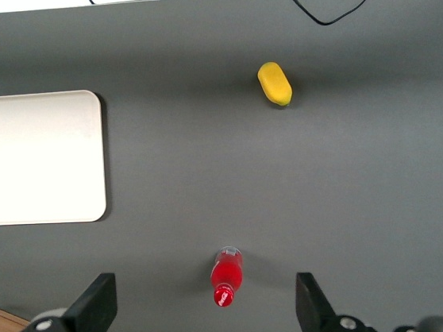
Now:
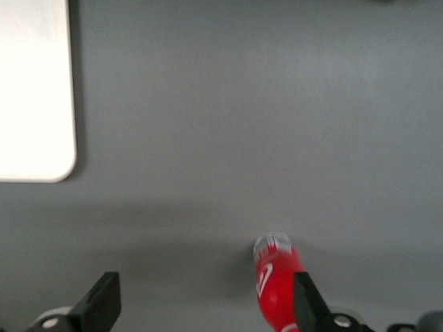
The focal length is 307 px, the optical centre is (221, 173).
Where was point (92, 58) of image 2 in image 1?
[115, 148]
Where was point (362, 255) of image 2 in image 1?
[283, 258]
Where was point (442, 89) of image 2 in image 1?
[319, 154]
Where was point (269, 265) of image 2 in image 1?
[218, 262]
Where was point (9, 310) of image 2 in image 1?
[63, 307]
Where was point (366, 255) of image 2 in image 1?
[286, 258]
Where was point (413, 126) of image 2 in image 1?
[304, 177]
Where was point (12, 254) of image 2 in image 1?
[65, 269]
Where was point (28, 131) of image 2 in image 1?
[77, 192]
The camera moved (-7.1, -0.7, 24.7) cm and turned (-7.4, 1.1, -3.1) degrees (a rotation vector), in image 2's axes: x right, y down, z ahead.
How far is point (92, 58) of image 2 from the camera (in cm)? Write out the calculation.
Match in image 1: (115, 148)
Lens distortion: small
Without the rotation = (115, 148) rotated by (7.4, -1.1, 3.1) degrees = (109, 101)
Parallax in y = 101 - 58 = 43 px
Pixels from centre = 101 - 173 = -72 px
Depth = (focal length * move down - pixels from centre * move ahead) / parallax = (307 * (-0.7) - (-72) * 24.7) / 43 = (-214.9 - (-1778.4)) / 43 = 1563.5 / 43 = 36.4 cm
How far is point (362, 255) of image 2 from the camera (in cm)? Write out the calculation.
Match in image 1: (283, 258)
Lens distortion: small
Without the rotation = (283, 258) rotated by (7.4, -1.1, 3.1) degrees = (272, 219)
Parallax in x = 272 - 362 = -90 px
Pixels from centre = 272 - 221 = 51 px
Depth = (focal length * move right - pixels from centre * move ahead) / parallax = (307 * (-7.1) - 51 * 24.7) / (-90) = (-2179.7 - 1259.7) / (-90) = -3439.4 / (-90) = 38.2 cm
